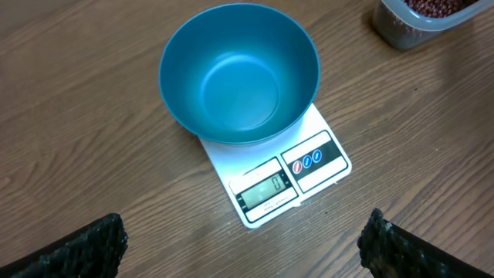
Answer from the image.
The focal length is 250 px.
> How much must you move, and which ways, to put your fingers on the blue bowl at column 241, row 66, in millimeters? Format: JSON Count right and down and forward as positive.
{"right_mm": -9, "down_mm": -13, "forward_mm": 267}
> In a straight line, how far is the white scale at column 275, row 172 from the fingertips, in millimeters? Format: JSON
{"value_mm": 215}
